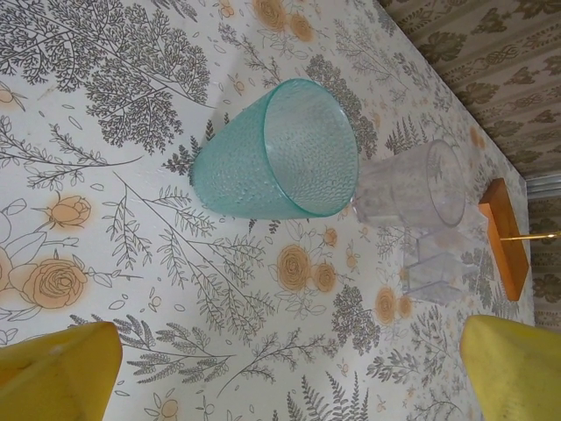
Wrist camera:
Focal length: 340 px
Input: Could you estimate how far the point at (474,375) is from the camera?
Output: approx. 89 mm
Input: Say the depth of the teal cup @ (276,149).
Output: approx. 252 mm
Input: For this image, determine the depth of the point at (258,381).
Output: approx. 260 mm
Input: Can you tell me whether the point at (268,89) or the point at (530,14) is closer to the camera?
Output: the point at (268,89)
